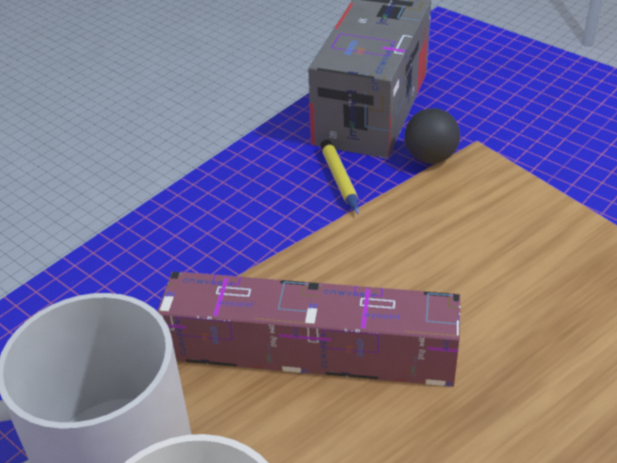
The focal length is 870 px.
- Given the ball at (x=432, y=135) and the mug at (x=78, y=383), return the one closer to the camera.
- It looks like the mug is nearer.
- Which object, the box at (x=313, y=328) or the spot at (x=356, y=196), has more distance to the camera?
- The spot at (x=356, y=196) is further away.
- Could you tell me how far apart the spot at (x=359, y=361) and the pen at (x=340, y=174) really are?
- Around 185 mm, point to point.
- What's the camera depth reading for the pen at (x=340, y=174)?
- 655 mm from the camera.
